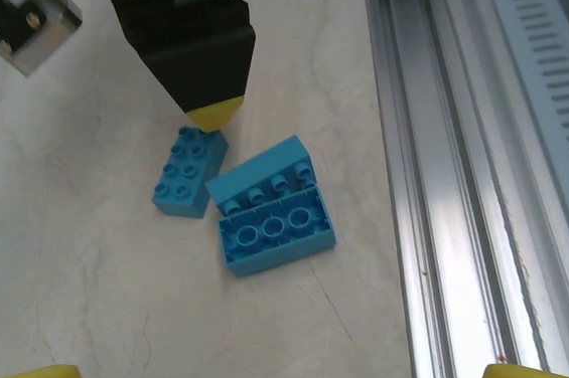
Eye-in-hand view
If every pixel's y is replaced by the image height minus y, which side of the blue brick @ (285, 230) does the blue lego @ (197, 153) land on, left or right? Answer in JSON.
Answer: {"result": "left"}
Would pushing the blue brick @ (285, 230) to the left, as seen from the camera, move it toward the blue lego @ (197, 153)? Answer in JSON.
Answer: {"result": "yes"}
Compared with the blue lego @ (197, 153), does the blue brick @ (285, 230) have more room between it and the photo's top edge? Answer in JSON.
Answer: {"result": "yes"}
